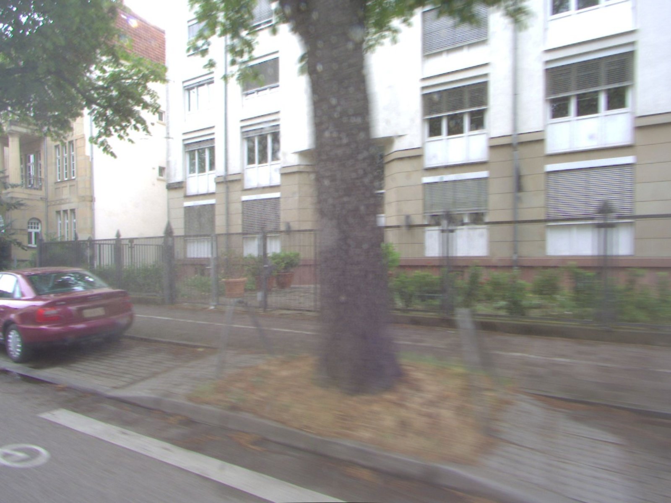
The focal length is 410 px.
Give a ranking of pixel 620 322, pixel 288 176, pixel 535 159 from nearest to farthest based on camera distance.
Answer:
pixel 620 322, pixel 535 159, pixel 288 176

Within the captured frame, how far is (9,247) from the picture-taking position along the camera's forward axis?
975 inches

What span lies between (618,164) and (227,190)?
14.6m

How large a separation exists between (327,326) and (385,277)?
4.40 meters

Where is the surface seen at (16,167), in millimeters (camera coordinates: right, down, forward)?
(-19750, -5042, 25305)

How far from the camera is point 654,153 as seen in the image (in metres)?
11.1

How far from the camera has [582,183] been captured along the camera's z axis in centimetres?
1196

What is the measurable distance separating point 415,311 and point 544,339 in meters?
2.37

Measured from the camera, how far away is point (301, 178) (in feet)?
55.2

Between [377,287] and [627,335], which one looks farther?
[627,335]

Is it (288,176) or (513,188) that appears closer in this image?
(513,188)

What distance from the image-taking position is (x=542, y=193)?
12.4 m

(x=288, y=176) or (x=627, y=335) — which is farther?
(x=288, y=176)

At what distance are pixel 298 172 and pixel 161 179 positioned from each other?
16.3 m

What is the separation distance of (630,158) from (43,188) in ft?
103

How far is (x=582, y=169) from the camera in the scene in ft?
39.3

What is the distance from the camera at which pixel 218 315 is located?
32.1 feet

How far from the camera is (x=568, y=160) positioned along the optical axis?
12.1 m

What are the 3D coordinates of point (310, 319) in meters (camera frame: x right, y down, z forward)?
(-0.54, 1.46, 9.12)

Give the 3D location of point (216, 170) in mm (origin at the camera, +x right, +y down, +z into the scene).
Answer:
(-6148, -4025, 21291)

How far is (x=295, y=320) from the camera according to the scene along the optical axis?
29.8 ft

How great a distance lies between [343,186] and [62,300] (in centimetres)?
506

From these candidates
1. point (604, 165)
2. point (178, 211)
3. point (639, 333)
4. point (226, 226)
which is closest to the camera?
point (639, 333)
